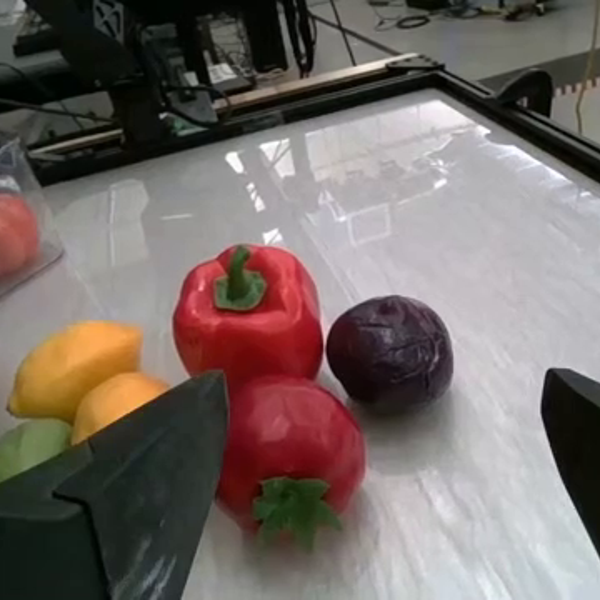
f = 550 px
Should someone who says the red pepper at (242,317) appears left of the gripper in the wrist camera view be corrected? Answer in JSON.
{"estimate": "no"}
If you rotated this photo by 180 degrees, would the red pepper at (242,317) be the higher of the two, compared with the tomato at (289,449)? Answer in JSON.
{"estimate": "no"}
